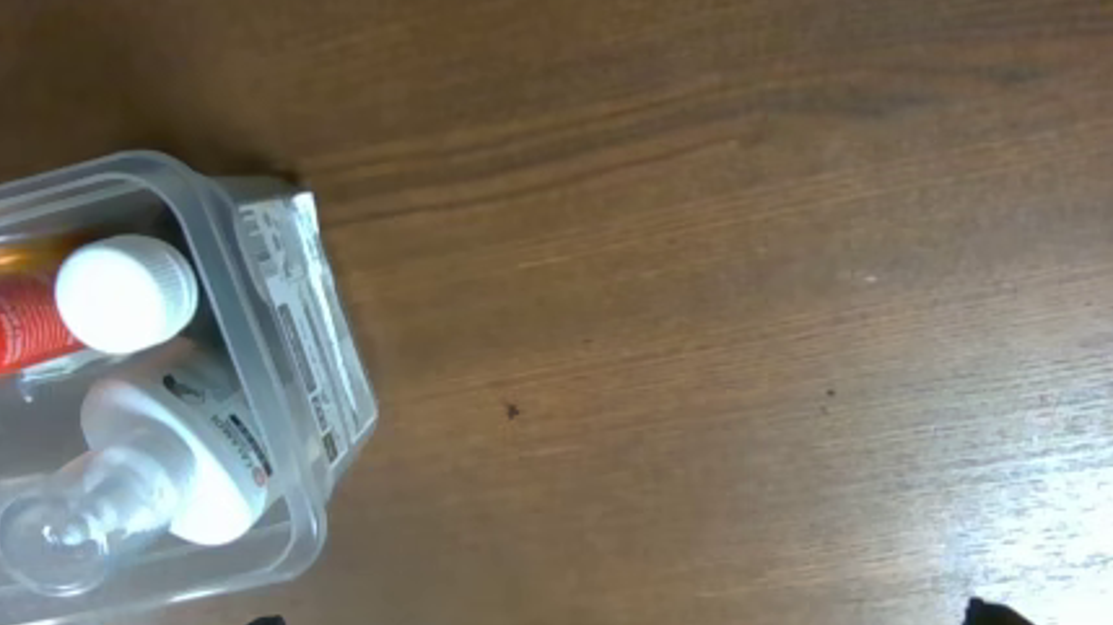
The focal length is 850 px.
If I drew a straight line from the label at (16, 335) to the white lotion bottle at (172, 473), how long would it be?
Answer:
Roughly 0.054 m.
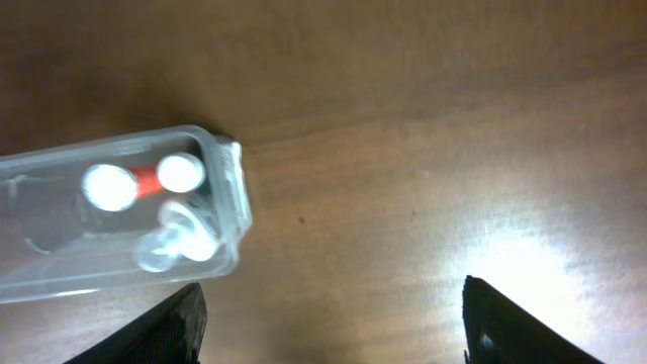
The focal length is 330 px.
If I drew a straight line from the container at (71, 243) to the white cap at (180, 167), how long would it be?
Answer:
Roughly 0.263 m.
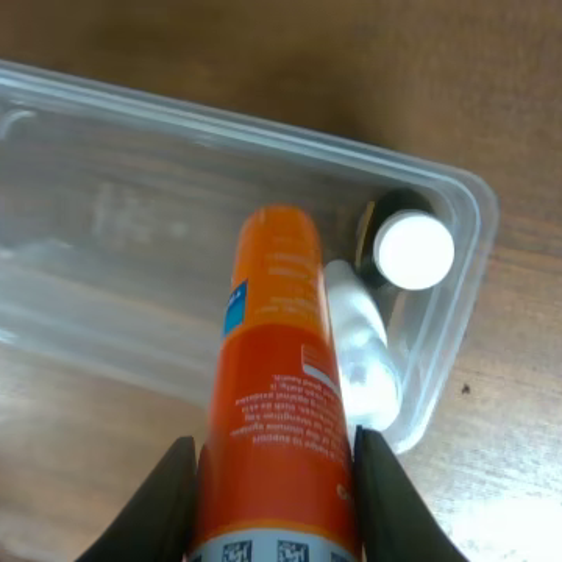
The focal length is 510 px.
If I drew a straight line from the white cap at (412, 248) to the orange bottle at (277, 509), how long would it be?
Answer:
Roughly 0.157 m.
